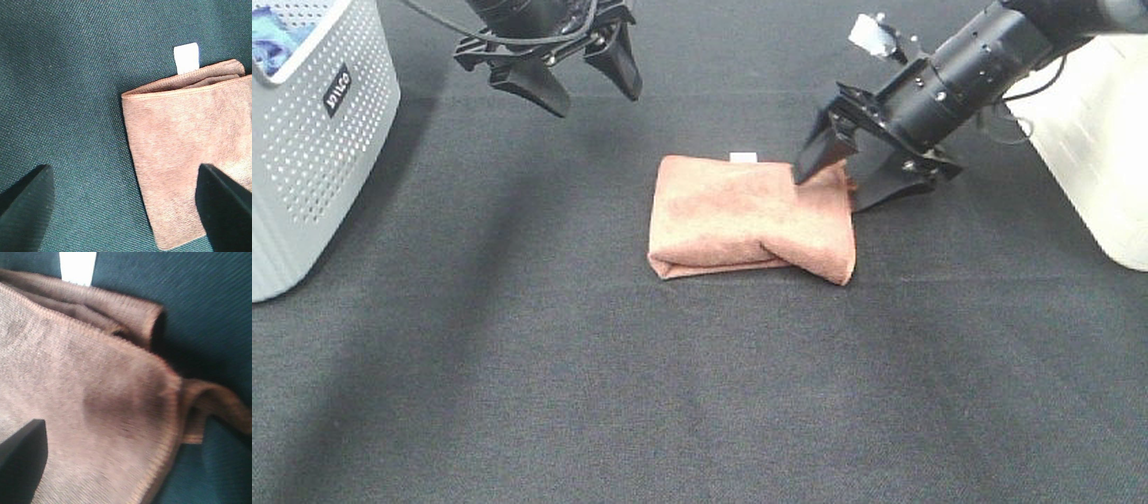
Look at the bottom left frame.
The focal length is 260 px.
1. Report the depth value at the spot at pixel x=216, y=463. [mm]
108
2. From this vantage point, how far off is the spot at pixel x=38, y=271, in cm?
19.1
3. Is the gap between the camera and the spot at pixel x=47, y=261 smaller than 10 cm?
no
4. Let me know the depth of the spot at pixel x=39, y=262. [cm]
18.8
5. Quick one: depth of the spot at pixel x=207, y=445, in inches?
4.6
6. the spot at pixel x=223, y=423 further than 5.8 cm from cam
yes
